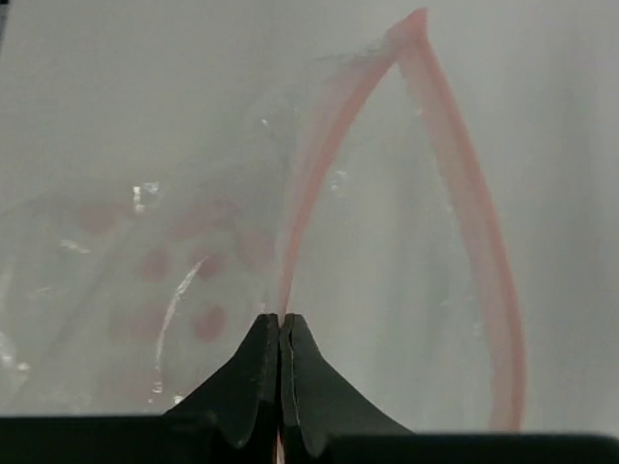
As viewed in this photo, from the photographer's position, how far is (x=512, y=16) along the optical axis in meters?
0.295

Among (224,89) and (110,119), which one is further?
(110,119)

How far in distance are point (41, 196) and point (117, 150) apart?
7.6cm

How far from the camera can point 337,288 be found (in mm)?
296

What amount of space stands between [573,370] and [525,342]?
2.4 centimetres

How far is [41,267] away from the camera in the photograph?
371 mm

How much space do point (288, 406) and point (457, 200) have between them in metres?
0.222

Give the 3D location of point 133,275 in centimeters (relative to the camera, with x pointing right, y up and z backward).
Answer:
(-11.9, -2.9, -34.1)

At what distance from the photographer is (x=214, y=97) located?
35.1 centimetres

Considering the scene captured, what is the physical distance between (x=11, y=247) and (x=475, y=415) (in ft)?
1.150

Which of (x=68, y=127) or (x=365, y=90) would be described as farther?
(x=68, y=127)

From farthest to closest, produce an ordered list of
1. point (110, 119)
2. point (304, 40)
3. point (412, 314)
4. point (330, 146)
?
point (110, 119) > point (304, 40) > point (330, 146) > point (412, 314)

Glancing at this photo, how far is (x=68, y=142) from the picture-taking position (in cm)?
38.9

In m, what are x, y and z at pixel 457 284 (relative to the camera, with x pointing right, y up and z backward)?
(0.077, -0.028, -0.275)

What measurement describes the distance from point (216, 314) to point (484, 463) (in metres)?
0.293

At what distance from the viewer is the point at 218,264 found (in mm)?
320

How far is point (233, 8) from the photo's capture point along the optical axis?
35.9 cm

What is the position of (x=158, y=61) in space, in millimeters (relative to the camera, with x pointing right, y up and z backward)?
(-109, 122, -373)

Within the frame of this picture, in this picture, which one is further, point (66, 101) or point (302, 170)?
point (66, 101)

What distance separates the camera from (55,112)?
1.310 ft

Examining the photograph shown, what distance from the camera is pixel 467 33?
0.988 feet

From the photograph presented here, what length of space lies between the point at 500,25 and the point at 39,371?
37.0cm

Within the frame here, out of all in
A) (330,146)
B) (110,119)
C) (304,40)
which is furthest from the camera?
(110,119)
